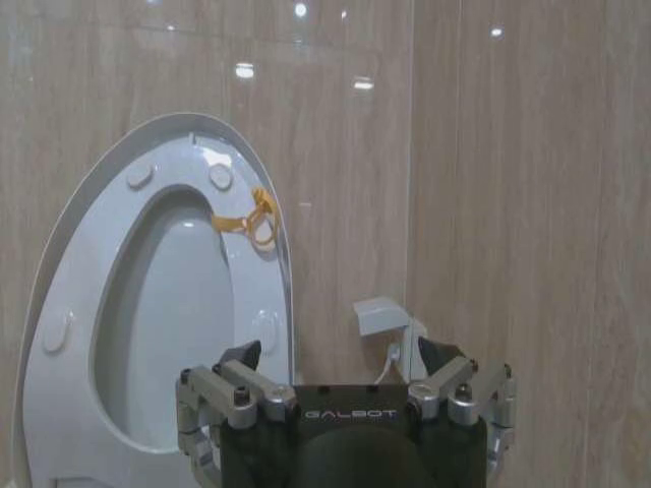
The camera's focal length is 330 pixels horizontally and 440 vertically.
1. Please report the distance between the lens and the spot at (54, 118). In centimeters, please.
Roughly 76.1 cm.
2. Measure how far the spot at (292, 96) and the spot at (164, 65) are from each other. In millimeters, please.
They're about 317 mm apart.
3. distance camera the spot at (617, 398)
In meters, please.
That's 0.277 m.
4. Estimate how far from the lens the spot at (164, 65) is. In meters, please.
0.796 m or so.
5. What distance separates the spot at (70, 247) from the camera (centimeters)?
50.0 cm from the camera.
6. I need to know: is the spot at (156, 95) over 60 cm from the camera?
Yes
